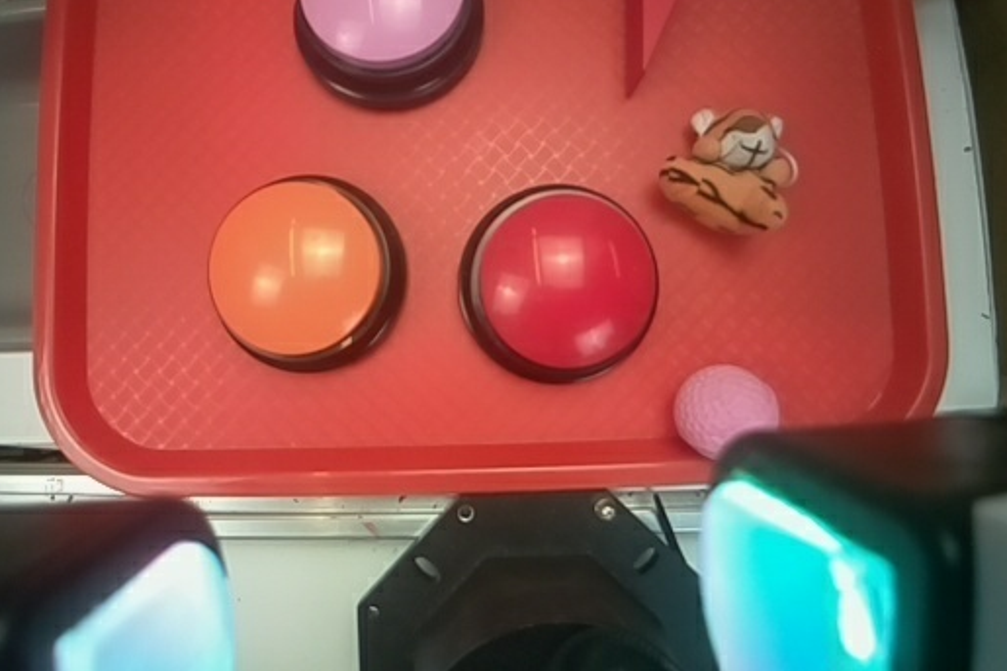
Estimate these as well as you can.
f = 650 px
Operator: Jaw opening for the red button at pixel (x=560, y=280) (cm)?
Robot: 8.3 cm
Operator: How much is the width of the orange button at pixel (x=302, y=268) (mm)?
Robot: 81 mm
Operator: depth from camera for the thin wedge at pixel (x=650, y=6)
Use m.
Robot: 0.274 m
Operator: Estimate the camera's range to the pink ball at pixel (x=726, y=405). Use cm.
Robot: 27.2 cm
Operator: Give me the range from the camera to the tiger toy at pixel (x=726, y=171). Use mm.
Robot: 272 mm
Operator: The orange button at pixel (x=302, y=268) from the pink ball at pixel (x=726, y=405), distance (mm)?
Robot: 187 mm
